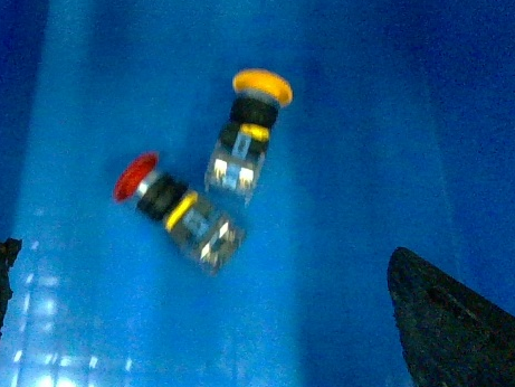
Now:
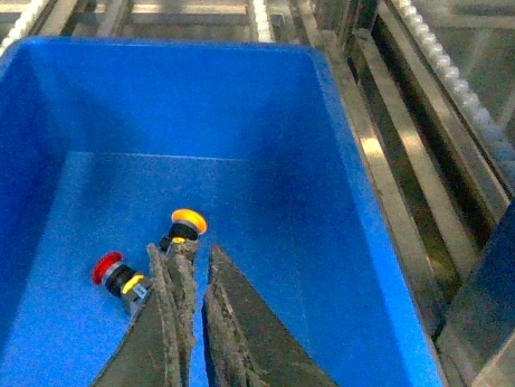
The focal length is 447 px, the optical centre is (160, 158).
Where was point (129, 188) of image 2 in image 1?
[157, 31]
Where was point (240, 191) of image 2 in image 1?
[339, 26]
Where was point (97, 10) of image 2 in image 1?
out of view
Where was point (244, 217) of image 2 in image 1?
[348, 73]
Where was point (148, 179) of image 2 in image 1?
[186, 13]
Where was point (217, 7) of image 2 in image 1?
out of view
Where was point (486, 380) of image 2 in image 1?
out of view
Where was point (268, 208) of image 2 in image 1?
[387, 54]
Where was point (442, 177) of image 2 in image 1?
out of view
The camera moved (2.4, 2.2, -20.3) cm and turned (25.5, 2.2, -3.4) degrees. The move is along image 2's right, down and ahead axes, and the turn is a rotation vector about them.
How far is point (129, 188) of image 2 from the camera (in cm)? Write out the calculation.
Match in image 1: (157, 31)
Lens distortion: small
Corrected for the turn = (157, 31) rotated by (-25.5, -2.2, 3.4) degrees = (141, 233)
Disparity in y = 233 - 188 = 45 px
Pixels from centre = 233 - 158 = 75 px
Depth = (focal length * move down - pixels from centre * move ahead) / disparity = (447 * 2.2 - 75 * (-20.3)) / 45 = (983.4 - (-1522.5)) / 45 = 2505.9 / 45 = 55.7 cm
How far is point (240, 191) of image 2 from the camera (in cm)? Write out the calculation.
Match in image 1: (339, 26)
Lens distortion: small
Corrected for the turn = (339, 26) rotated by (-25.5, -2.2, 3.4) degrees = (317, 239)
Disparity in x = 317 - 240 = 77 px
Pixels from centre = 317 - 160 = 157 px
Depth = (focal length * move right - pixels from centre * move ahead) / disparity = (447 * 2.4 - 157 * (-20.3)) / 77 = (1072.8 - (-3187.1)) / 77 = 4259.9 / 77 = 55.3 cm
